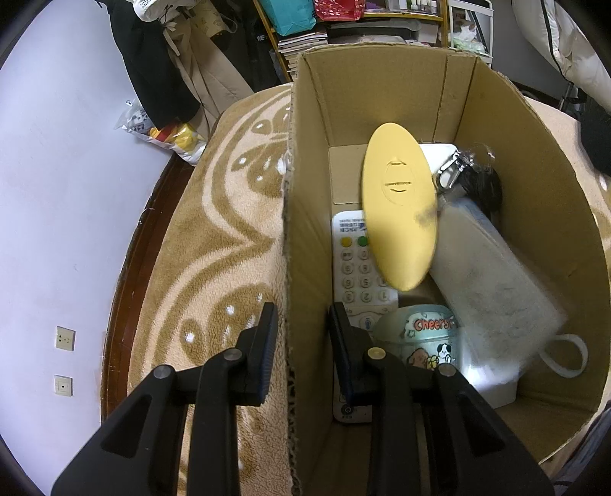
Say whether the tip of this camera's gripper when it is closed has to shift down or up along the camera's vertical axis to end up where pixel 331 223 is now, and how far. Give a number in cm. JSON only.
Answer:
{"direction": "up", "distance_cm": 5.3}

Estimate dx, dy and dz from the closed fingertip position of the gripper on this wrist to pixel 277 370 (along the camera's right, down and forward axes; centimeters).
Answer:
(-1.8, 5.7, 2.9)

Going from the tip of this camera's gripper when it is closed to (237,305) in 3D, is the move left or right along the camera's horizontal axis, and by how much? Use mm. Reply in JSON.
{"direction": "left", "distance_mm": 58}

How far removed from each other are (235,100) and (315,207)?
0.94 m

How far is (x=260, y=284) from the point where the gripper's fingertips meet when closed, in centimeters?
8.3

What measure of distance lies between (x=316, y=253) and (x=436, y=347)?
84 mm

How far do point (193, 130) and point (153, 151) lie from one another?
253 mm

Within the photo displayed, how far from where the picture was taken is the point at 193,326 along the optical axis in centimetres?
20.5

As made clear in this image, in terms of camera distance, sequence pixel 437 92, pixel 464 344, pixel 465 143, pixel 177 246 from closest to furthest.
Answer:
pixel 464 344, pixel 437 92, pixel 465 143, pixel 177 246

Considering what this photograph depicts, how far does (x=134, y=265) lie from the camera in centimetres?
83.4

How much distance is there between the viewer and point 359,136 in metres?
0.20

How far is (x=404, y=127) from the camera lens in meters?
0.18

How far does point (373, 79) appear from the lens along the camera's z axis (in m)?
0.14

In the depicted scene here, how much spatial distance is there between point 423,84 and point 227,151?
266 millimetres

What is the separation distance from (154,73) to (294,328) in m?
0.91

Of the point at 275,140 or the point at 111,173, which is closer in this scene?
the point at 275,140

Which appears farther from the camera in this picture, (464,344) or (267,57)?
(267,57)

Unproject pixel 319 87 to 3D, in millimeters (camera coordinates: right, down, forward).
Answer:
(14, -124, 151)

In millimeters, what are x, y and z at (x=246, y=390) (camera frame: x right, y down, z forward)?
(-17, 44, 63)

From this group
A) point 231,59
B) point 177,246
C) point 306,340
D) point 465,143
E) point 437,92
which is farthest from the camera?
point 231,59

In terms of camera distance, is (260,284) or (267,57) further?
(267,57)

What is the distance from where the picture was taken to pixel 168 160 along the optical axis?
96.3 cm

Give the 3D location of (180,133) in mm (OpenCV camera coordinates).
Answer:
(-485, -463, 770)

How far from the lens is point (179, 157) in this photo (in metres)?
1.01

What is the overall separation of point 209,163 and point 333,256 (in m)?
0.25

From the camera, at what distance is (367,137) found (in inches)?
7.89

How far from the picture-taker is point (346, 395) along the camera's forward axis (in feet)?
0.21
